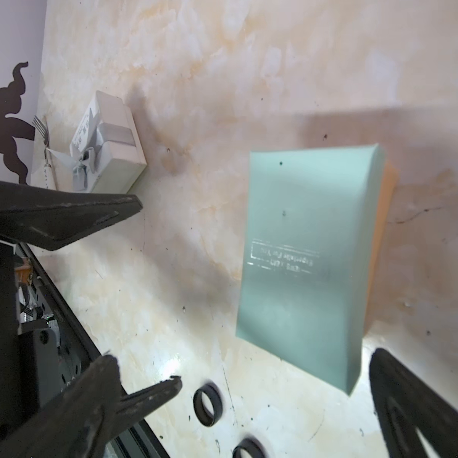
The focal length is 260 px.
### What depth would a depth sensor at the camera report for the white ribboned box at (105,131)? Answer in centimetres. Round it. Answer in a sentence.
It's about 22 centimeters away.

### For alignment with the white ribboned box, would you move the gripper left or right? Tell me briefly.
Easy: left.

